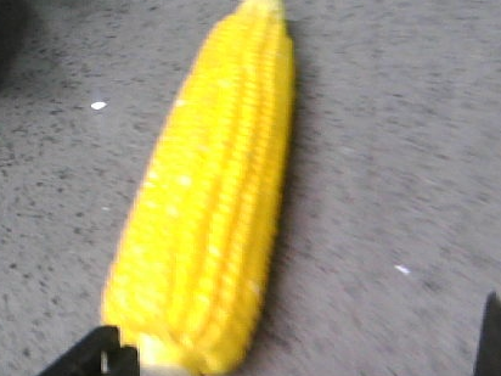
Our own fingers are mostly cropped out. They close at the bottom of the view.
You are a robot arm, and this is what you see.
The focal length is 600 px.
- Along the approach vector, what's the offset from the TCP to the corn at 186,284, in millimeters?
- ~69 mm
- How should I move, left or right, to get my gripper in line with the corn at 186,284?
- Left
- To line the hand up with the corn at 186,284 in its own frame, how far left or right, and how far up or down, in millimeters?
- 37 mm left and 20 mm down
